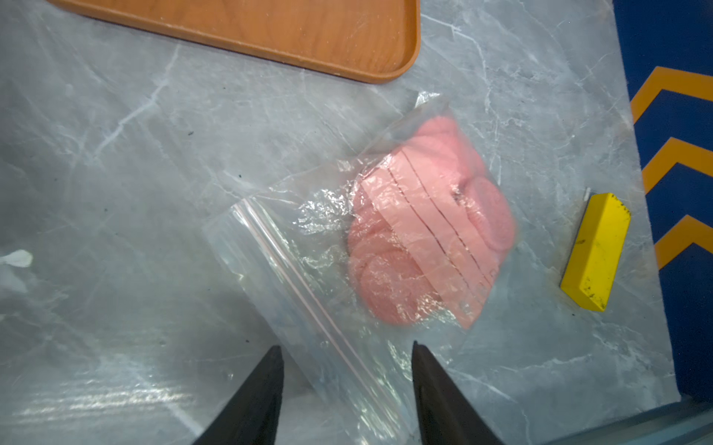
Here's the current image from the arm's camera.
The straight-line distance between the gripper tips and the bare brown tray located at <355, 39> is 18 centimeters.
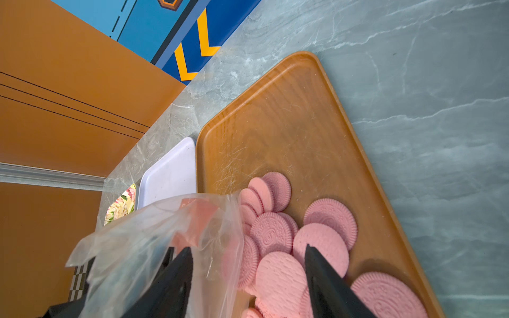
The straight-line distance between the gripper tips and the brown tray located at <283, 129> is 15 centimeters.
